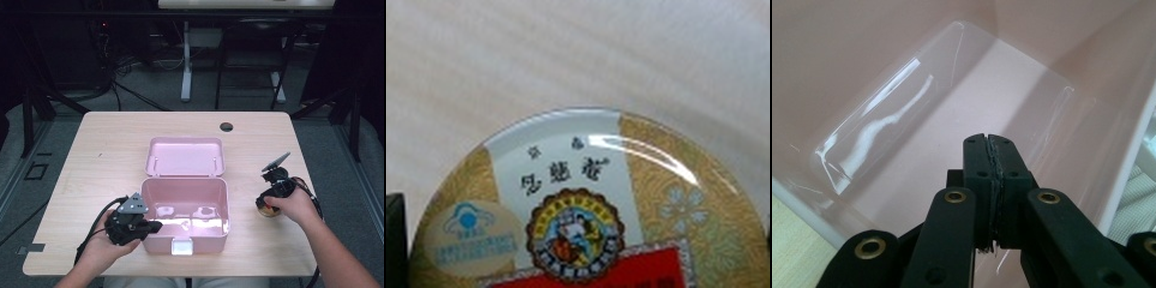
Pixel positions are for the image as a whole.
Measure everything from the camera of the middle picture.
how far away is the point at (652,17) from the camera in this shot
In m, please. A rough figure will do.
I'd estimate 0.12m.
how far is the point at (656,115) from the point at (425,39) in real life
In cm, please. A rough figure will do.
It's about 6cm.
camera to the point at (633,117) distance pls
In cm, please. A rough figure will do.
It's roughly 8cm from the lens.
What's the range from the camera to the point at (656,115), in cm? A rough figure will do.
Somewhere near 12cm.
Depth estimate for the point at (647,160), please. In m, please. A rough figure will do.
It's 0.08m away.
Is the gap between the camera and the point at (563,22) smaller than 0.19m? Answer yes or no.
yes
